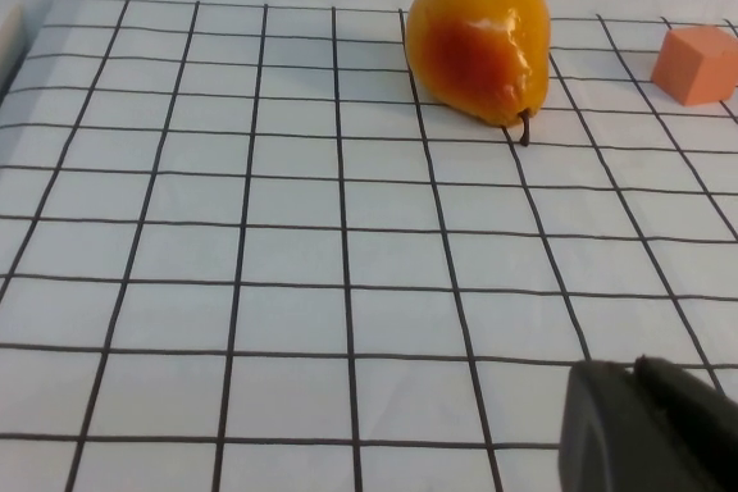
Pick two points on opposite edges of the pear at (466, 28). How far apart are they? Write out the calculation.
Actual size ≈ 8.6 cm
Edge pixels: (414, 1), (549, 71)
Size in the image = √((549 − 414)² + (71 − 1)²) = 152 px
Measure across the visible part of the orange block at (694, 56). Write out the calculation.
Actual size ≈ 5.1 cm
Edge pixels: (694, 26), (694, 105)
Size in the image = 105 − 26 = 79 px
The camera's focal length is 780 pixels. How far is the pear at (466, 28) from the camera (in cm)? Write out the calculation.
Distance = focal length × actual size / size in the image = 780 × 8.6 / 152 = 44.1 cm
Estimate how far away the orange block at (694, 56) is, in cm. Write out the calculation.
Distance = focal length × actual size / size in the image = 780 × 5.1 / 79 = 50.4 cm
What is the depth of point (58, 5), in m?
0.55
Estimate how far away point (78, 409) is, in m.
0.30
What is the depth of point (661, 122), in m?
0.48
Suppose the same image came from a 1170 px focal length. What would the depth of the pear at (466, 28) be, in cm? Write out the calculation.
Distance = focal length × actual size / size in the image = 1170 × 8.6 / 152 = 66.2 cm
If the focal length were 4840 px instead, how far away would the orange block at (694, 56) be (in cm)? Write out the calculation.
Distance = focal length × actual size / size in the image = 4840 × 5.1 / 79 = 312.5 cm
